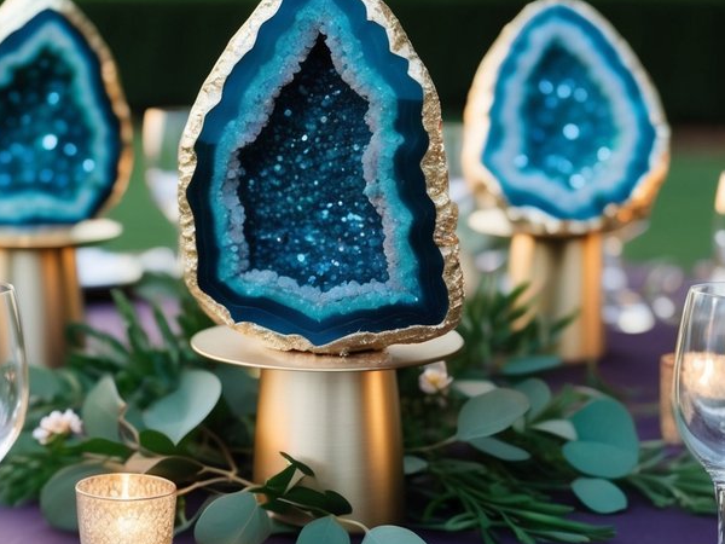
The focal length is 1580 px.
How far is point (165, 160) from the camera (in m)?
2.68
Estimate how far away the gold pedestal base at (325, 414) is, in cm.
162.5
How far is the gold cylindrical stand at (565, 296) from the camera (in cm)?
247.3
